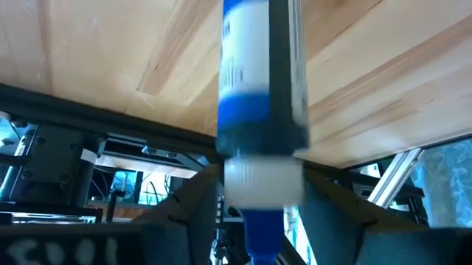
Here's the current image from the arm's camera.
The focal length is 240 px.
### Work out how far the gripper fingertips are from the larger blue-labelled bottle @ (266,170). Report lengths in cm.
Approx. 2.8 centimeters.

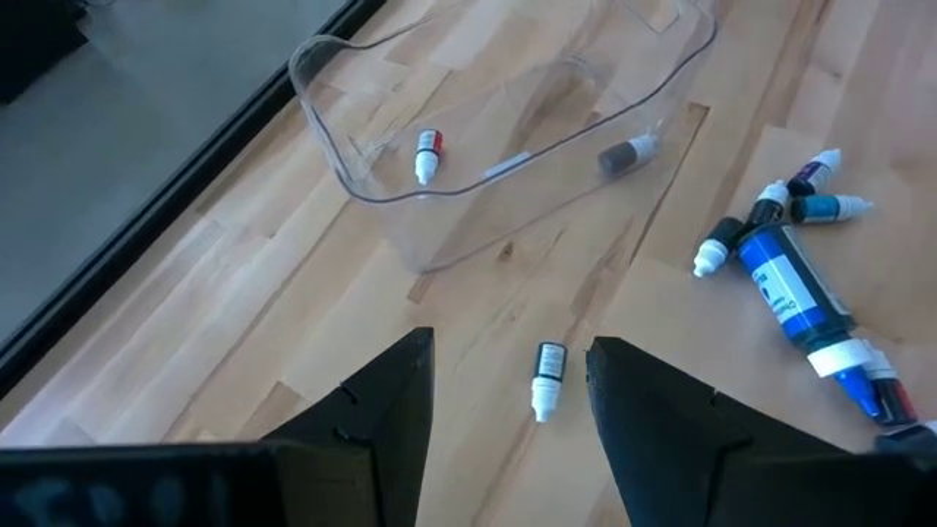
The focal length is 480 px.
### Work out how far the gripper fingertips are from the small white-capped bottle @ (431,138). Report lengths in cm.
Approx. 31.5 centimeters.

